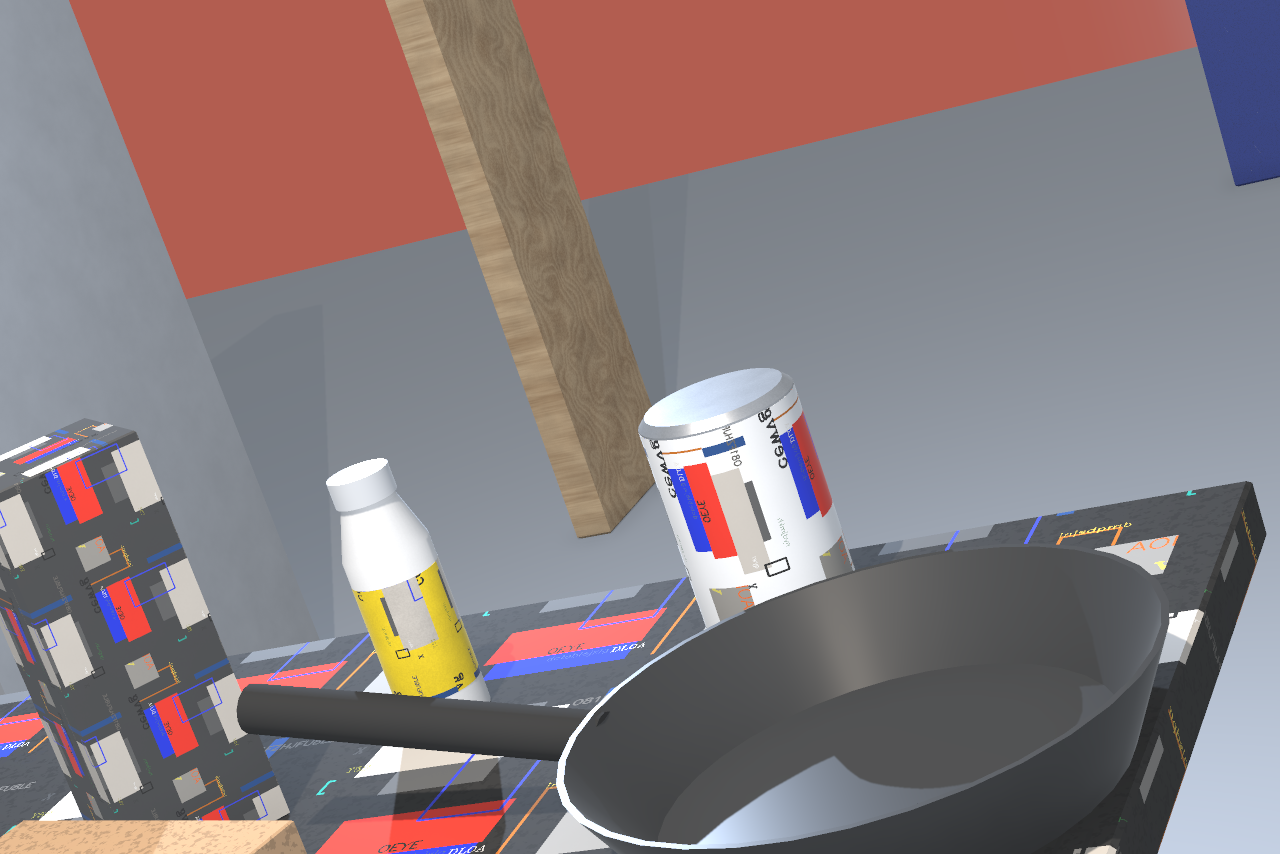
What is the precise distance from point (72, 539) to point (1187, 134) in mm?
3796

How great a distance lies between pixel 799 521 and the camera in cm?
113.8

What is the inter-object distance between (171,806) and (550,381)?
7.725ft

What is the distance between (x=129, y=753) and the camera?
3.634ft

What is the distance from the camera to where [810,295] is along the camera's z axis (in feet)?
14.489

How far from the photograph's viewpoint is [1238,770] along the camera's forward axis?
227.9 centimetres

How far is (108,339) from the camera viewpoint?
3014mm

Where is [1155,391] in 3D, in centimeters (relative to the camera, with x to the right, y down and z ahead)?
(67.6, -4.7, 333.4)

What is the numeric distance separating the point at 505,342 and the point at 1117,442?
186.5 cm

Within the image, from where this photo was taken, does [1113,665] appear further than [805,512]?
No

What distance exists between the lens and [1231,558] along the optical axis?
1.091 meters

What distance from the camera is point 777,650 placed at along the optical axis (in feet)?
3.495

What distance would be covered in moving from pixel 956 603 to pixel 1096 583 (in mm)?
72

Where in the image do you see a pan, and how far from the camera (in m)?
(832, 713), 1.045 m

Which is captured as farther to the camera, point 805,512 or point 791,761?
point 805,512

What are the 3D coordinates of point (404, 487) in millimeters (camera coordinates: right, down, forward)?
(-380, 98, 4100)

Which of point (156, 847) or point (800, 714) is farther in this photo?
point (800, 714)

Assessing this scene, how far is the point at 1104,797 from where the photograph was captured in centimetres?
90.6

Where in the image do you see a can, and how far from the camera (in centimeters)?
(743, 490), 112.7 centimeters
